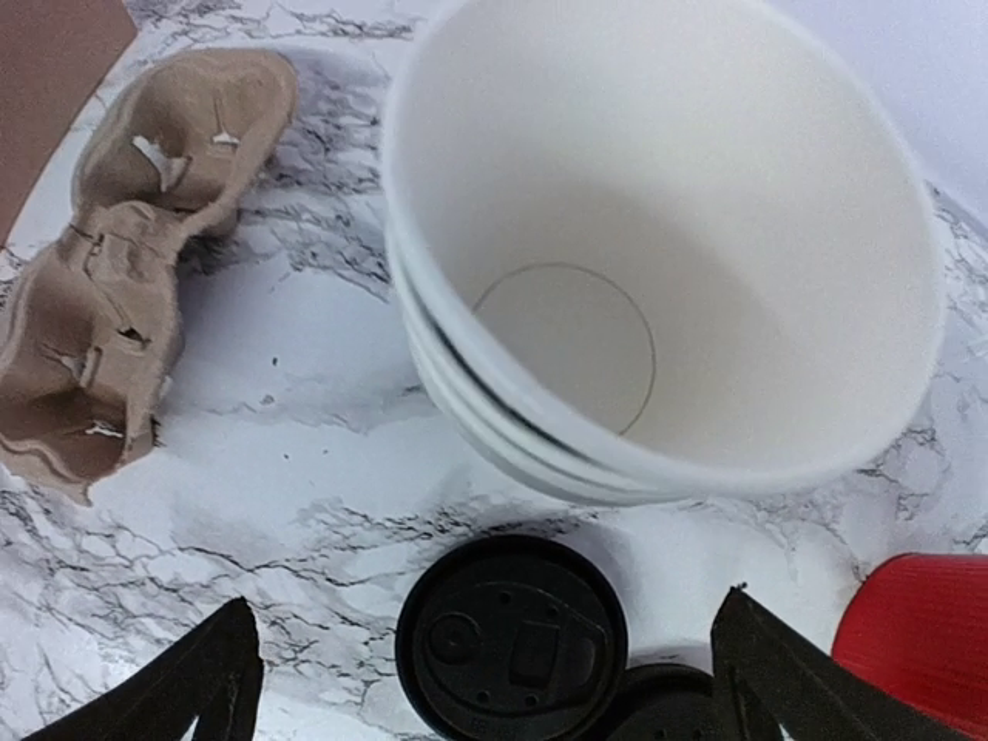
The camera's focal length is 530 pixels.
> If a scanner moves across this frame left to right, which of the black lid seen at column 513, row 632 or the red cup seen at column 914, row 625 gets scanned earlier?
the black lid
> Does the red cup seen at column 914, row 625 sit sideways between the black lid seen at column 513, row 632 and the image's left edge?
no
